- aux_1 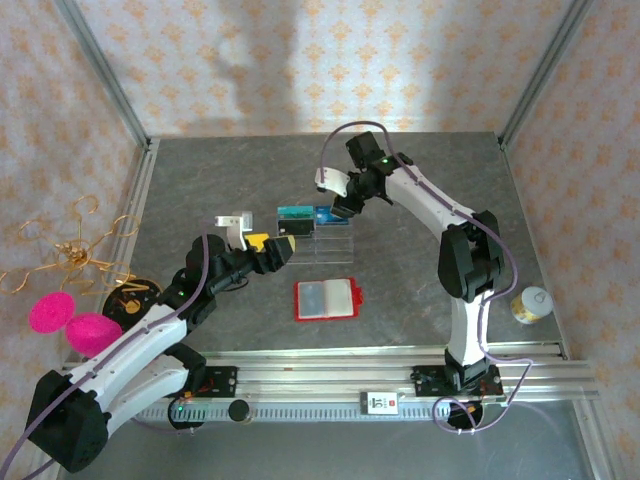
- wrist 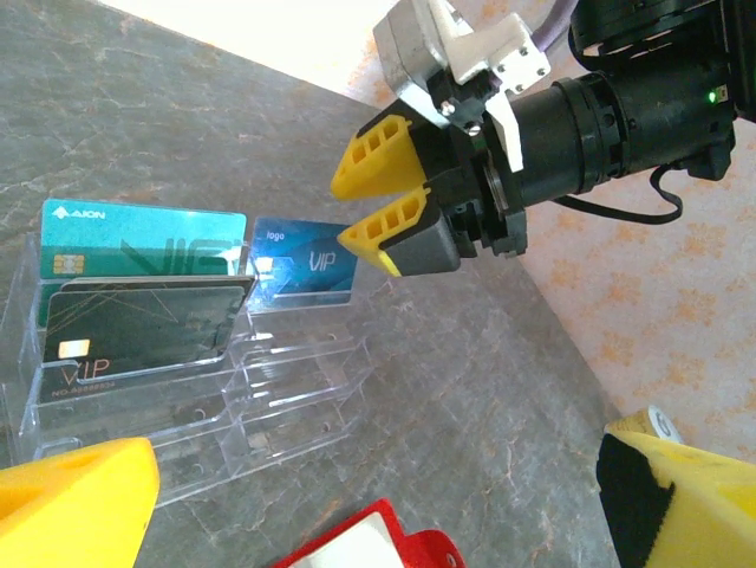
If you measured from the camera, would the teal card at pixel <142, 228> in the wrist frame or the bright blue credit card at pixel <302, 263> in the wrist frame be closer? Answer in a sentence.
The teal card at pixel <142, 228> in the wrist frame and the bright blue credit card at pixel <302, 263> in the wrist frame differ in depth, and the closer of them is the teal card.
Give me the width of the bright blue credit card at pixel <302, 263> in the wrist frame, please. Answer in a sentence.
The bright blue credit card at pixel <302, 263> in the wrist frame is approximately 5.6 cm in width.
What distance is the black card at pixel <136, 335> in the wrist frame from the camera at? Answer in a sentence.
From where the picture was taken, the black card at pixel <136, 335> in the wrist frame is about 21.0 cm away.
